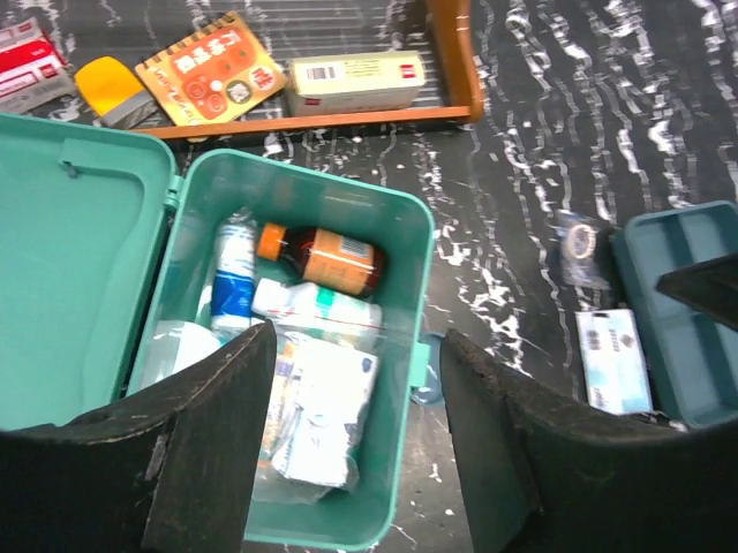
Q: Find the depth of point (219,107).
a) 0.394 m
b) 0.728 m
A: a) 0.394 m
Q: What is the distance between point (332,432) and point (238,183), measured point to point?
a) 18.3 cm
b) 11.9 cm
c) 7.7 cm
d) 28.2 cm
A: a) 18.3 cm
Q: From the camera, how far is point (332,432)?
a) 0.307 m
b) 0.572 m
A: a) 0.307 m
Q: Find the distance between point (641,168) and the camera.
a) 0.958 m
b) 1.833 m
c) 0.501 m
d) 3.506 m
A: c) 0.501 m
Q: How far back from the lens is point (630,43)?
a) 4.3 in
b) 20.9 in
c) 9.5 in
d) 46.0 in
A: b) 20.9 in
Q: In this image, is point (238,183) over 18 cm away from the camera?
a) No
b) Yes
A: b) Yes
